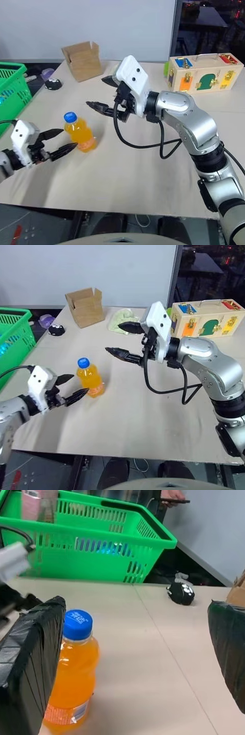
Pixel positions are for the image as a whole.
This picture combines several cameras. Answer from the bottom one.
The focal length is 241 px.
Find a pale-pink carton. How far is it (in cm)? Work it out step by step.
Pixel: (39, 497)
Edge pixels: (21, 495), (56, 498)
Span in pixels = sqrt((56 - 21)^2 + (498 - 495)^2) = 35 px
Physical span ≈ 7.5 cm
Distance from the camera = focal length * physical span / span in pixels = 241 * 7.5 / 35 = 51.6 cm
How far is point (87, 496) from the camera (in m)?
0.725
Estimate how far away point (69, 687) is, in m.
0.232
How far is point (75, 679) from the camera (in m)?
0.229
